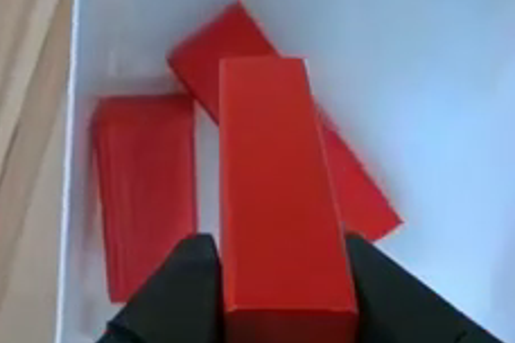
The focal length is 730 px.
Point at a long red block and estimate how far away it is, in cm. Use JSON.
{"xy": [287, 298], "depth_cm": 8.0}
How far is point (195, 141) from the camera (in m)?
0.227
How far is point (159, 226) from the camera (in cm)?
22.2
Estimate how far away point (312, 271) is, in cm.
8.4
